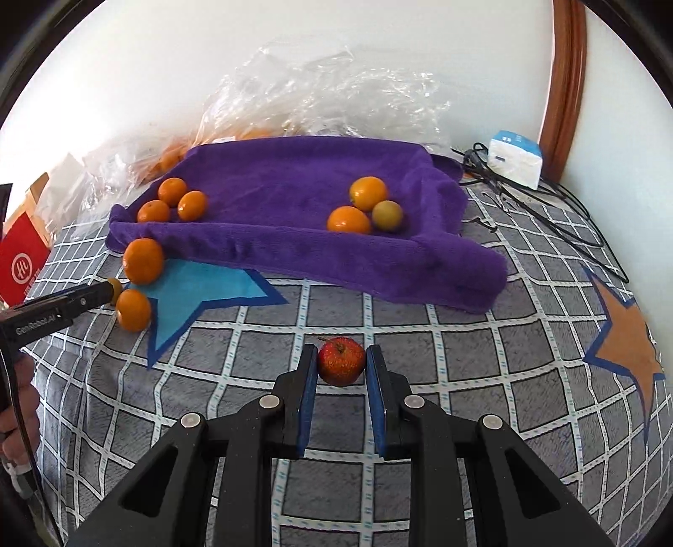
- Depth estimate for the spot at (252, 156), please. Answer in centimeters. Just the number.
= 31.8
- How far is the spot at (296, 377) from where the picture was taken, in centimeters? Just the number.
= 9.2
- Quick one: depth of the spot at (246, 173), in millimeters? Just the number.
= 306
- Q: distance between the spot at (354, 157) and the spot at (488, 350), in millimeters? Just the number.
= 270
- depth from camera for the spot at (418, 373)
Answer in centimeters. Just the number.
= 13.8
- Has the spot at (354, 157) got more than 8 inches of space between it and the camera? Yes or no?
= Yes
